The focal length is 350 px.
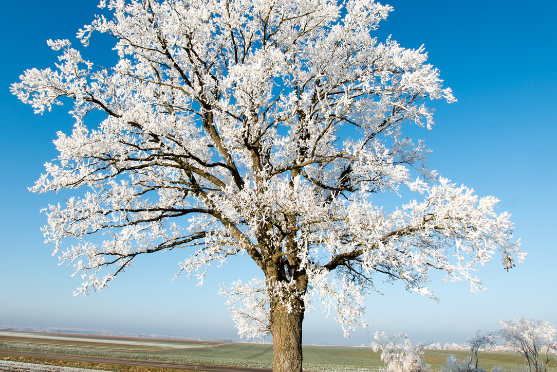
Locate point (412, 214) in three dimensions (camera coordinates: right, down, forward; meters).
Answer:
(3.12, 0.63, 8.22)

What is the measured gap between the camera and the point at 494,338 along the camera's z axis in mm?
32279

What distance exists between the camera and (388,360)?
3513 centimetres

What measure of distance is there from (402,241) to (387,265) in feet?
4.17

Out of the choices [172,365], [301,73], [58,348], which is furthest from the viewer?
[58,348]

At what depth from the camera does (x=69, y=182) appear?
361 inches

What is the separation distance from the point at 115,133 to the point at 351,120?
263 inches

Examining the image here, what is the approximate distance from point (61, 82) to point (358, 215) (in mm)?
8117

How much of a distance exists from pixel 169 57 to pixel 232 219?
499 centimetres

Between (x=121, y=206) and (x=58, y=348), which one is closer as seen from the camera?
(x=121, y=206)

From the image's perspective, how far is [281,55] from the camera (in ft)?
29.7

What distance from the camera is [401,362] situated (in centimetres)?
3379

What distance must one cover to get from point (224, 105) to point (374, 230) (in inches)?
189

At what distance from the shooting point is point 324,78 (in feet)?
34.6

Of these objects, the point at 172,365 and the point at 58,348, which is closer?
the point at 172,365

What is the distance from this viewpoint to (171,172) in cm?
1112

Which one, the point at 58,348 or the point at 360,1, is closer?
the point at 360,1

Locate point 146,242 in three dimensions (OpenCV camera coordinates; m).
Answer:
(-3.86, 1.61, 10.31)

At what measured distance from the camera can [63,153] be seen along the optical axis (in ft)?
28.8

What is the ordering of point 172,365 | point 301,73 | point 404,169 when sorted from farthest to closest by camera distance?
point 172,365, point 301,73, point 404,169

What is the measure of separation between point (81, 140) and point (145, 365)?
2976cm

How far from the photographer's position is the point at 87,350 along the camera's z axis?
157 feet

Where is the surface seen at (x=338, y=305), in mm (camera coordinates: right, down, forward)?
(1376, 2667, 8146)
